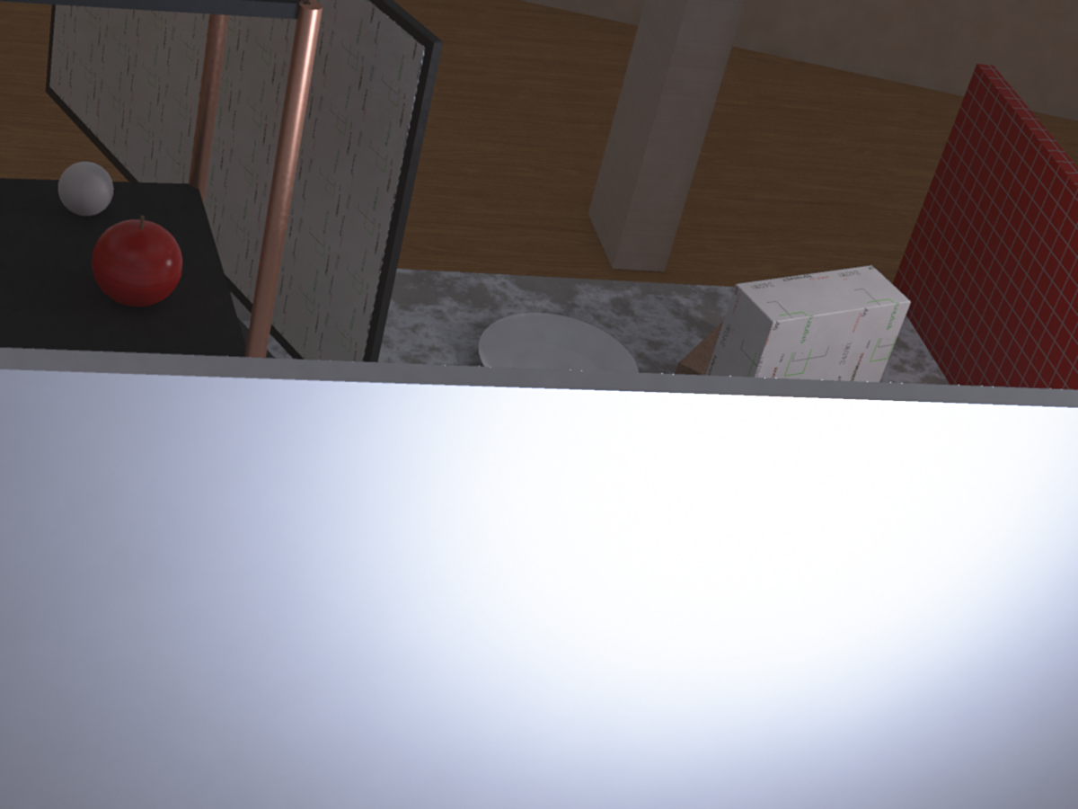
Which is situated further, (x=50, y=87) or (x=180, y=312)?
(x=50, y=87)

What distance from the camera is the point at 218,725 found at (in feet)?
4.18

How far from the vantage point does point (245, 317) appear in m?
1.89

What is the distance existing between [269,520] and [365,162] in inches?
15.62

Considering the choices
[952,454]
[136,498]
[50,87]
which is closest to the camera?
[136,498]

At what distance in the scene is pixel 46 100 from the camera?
138.45 inches

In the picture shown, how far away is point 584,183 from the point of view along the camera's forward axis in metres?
3.69

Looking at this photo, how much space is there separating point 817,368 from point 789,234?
6.473ft

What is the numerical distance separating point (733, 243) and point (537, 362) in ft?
5.78

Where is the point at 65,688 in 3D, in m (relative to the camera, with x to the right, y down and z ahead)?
(-0.297, 0.178, 1.221)

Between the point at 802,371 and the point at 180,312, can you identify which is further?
the point at 802,371

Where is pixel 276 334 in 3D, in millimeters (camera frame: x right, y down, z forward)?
(-222, -59, 1645)

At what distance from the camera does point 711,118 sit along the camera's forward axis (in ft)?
13.23

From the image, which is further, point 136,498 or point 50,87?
point 50,87

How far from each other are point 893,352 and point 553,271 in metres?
1.38

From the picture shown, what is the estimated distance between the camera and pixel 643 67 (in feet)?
10.98

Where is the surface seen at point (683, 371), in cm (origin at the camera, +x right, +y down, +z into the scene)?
(14.3, -3.2, 193.1)

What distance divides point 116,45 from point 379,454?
2.451 ft

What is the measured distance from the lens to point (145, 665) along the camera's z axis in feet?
4.02

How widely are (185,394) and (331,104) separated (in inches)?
17.95

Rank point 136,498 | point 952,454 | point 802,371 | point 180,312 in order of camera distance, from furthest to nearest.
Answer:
point 802,371
point 180,312
point 952,454
point 136,498

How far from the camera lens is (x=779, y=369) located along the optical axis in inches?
68.66

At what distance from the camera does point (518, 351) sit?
6.367 ft
